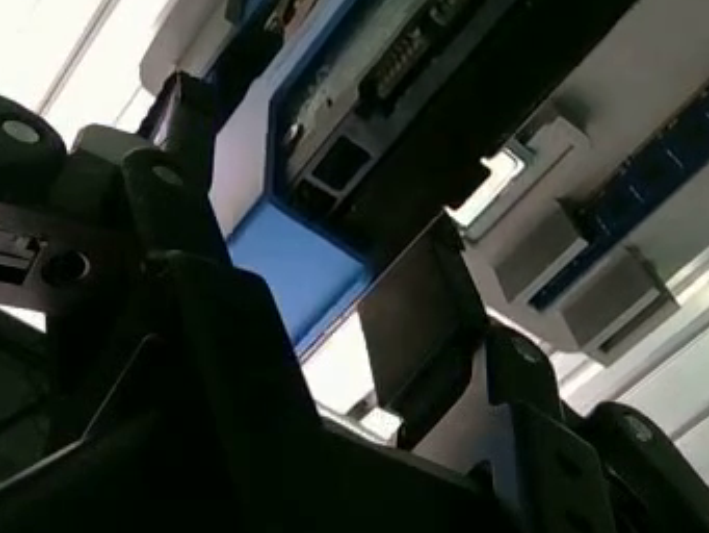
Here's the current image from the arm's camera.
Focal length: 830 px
Input: Tell me the distance between the camera and point (290, 506). A rough figure will do. Spell it out.
Output: Sixty-nine millimetres.
Input: Need to know the nearer one: point (167, 115) or point (701, 121).
Output: Point (167, 115).
Input: How far apart, point to point, are point (167, 115) and point (560, 367)? A rough figure will do. Spell it out.
Output: Two hundred sixty-three millimetres.
Input: Am I right that point (558, 448) is closer to the camera than point (560, 367), or not?
Output: Yes.
Input: does the camera sit more than 200 millimetres from point (491, 13)
Output: No.
Input: Work out how far point (223, 221) is from the camera's viewpoint. A rough figure will do. Spell it out.
Output: One hundred twenty-nine millimetres.
Input: distance between point (558, 448) and point (290, 506)? A rough figure will do. Spell it out.
Output: Forty millimetres.
